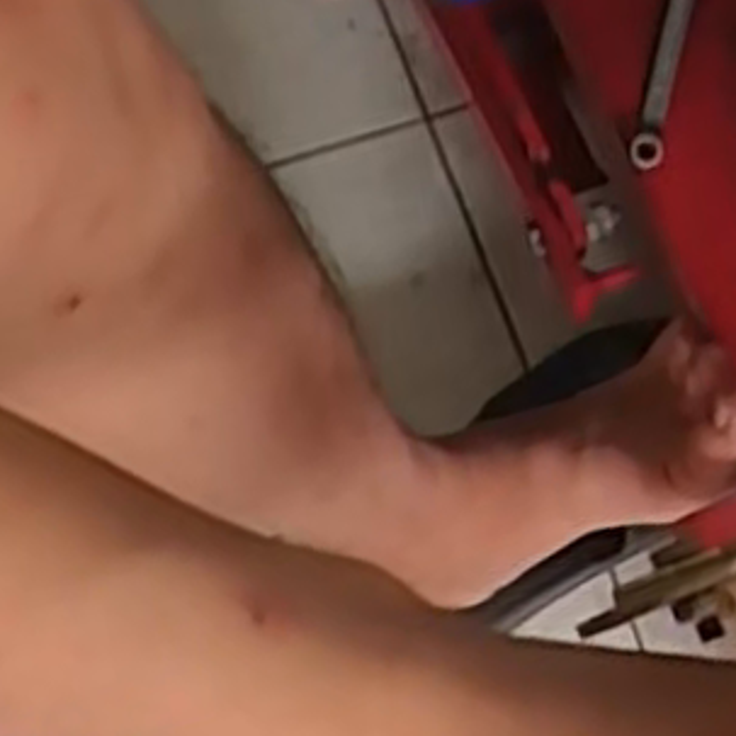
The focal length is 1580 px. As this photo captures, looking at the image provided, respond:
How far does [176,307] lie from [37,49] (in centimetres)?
11.8

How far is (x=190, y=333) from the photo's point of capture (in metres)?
0.447

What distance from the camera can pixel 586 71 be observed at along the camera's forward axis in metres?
0.694

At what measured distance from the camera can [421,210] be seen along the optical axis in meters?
0.849

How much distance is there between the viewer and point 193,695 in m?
0.248

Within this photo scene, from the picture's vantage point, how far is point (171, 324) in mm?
435

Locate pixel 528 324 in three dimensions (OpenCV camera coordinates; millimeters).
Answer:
(83, -23, 826)

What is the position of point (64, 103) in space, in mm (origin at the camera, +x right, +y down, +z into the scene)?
(-65, -57, 335)

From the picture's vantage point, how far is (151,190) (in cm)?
39.0

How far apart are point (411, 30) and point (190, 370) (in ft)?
1.541

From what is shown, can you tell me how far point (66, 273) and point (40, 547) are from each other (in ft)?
0.417

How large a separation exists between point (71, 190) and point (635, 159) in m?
0.378

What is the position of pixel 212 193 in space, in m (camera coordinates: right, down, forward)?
(-0.043, -0.048, 0.431)

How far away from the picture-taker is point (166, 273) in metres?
0.421

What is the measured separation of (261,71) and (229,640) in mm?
695

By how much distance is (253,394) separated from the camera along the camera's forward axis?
0.490m

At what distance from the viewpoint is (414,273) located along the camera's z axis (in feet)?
2.768

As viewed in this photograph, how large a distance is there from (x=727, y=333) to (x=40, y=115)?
1.261 ft
